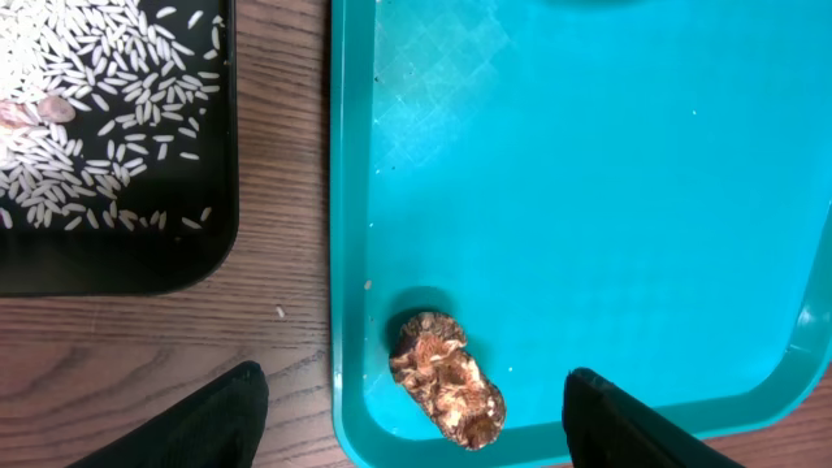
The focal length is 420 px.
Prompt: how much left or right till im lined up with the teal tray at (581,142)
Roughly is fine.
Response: About 8 centimetres to the right.

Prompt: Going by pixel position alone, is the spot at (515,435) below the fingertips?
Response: Yes.

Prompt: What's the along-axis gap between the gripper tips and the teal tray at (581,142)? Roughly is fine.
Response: Approximately 12 centimetres.

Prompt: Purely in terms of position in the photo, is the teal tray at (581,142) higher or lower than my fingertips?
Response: In the photo, the teal tray at (581,142) appears higher than the fingertips.

